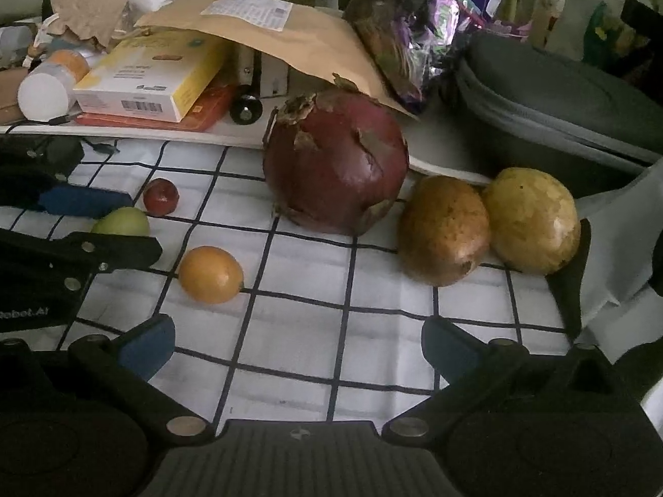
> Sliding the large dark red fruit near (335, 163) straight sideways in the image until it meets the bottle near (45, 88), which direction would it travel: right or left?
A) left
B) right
A
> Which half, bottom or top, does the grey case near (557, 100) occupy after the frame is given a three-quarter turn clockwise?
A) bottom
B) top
B
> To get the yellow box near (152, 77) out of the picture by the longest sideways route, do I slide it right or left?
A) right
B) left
A
